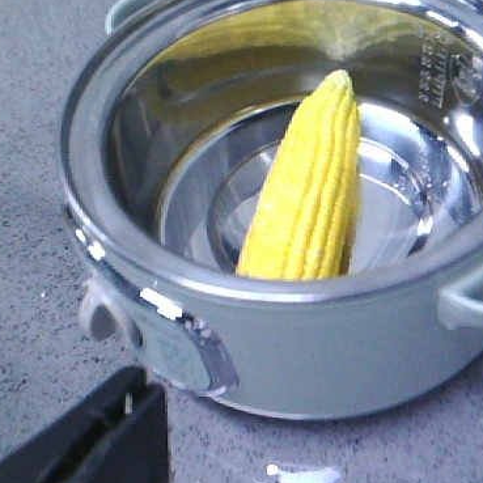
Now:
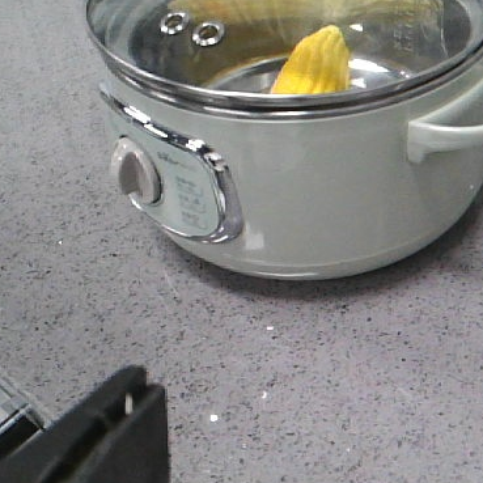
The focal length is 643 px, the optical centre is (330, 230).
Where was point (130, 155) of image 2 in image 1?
[101, 308]
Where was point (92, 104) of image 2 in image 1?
hidden
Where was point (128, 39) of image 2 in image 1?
[99, 139]
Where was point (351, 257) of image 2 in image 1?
[366, 405]
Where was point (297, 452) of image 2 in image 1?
out of view
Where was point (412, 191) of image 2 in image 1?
[441, 346]
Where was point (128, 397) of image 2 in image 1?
on the gripper
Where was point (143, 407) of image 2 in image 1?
on the gripper
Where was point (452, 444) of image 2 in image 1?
out of view
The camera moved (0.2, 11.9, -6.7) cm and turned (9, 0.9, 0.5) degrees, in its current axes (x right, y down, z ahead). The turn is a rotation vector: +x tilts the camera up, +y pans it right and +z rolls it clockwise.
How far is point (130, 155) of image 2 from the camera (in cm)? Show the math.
Match in image 1: (101, 308)
Lens distortion: small
With the camera's turn undone = (101, 308) rotated by (-9, -0.9, -0.5) degrees = (83, 416)
Shift in y = 416 − 155 = 261 px
Pixels from centre = 416 − 230 = 186 px
Depth = (focal length × move down − pixels from centre × move ahead) ÷ shift = (643 × 11.9 − 186 × (-6.7)) ÷ 261 = (7651.7 − (-1246.2)) ÷ 261 = 8897.9 ÷ 261 = 34.1 cm
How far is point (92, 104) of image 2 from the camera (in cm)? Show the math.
Match in image 1: hidden, so can't triangulate
Estimated depth ≈ 57.2 cm
